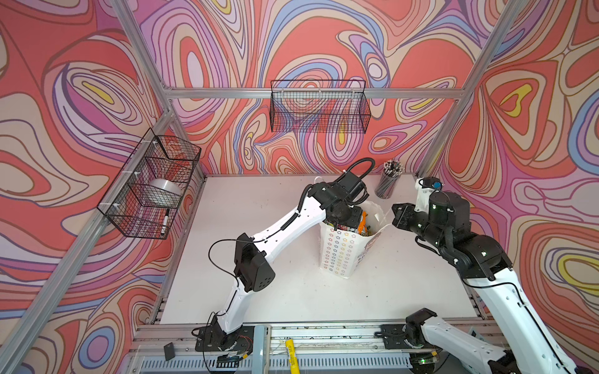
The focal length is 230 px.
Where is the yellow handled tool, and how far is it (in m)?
(289, 343), 0.719 m
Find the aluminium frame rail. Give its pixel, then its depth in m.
(274, 93), 0.901 m
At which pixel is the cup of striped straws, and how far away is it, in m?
(393, 169), 1.016 m
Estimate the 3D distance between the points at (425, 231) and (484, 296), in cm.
15.6
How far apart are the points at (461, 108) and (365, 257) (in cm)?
74.6
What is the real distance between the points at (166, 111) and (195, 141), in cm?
18.6
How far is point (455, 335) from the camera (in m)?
0.559
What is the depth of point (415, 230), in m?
0.554
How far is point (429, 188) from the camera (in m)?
0.563
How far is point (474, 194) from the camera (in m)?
0.887
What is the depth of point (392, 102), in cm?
99.2
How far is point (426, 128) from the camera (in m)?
1.080
